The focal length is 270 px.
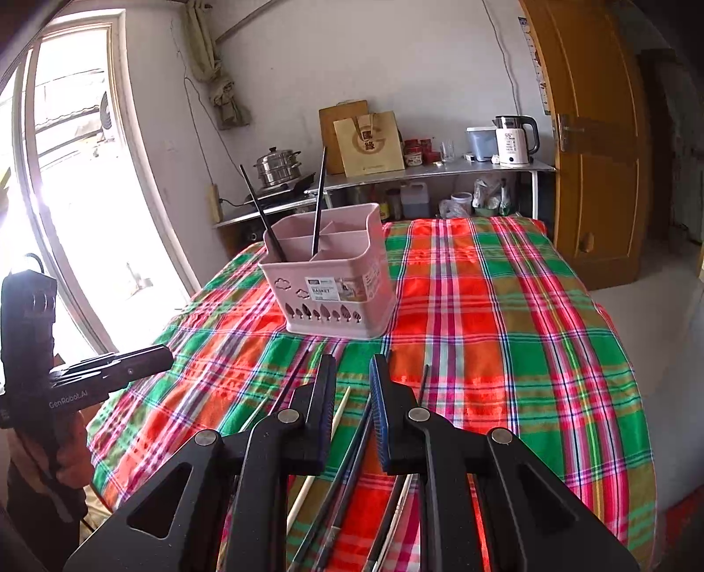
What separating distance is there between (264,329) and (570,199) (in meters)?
1.396

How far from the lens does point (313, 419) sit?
7.7 cm

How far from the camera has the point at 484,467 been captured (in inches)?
2.31

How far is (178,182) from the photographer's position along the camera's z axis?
1.188 m

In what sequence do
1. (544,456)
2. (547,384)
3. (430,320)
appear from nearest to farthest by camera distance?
(544,456), (547,384), (430,320)

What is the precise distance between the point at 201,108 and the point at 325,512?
1.921m

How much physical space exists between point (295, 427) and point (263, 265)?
282 mm

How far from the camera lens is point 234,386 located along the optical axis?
31.3cm

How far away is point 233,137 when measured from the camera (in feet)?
5.001

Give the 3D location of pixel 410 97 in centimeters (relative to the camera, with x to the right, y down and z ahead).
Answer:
(35.0, -114.2, 122.4)

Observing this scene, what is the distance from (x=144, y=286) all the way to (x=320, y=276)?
399.3 centimetres

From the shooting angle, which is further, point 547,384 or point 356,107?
point 356,107

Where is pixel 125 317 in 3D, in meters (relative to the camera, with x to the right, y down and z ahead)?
(-2.717, 0.260, 2.441)

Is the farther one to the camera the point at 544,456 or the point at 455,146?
the point at 455,146

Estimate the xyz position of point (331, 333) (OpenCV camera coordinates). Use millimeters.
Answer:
(-24, 50, 353)

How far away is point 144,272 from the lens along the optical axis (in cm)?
290.6

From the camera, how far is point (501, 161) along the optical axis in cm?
98.0

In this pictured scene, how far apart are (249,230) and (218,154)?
565 mm

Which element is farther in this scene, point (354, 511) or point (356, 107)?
point (356, 107)

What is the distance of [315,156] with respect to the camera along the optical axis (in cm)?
156.9

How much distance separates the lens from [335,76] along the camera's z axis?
48.88 inches

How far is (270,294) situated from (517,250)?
0.456m

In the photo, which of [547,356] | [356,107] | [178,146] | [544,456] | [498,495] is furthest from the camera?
[356,107]
